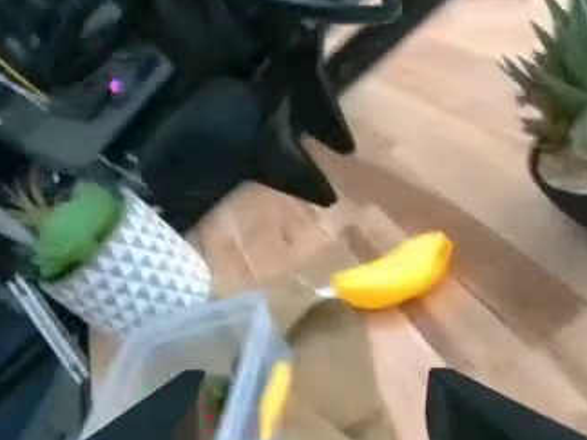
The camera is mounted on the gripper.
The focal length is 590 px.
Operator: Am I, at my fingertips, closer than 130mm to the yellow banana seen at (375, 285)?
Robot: no
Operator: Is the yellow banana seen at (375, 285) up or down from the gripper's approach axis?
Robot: down
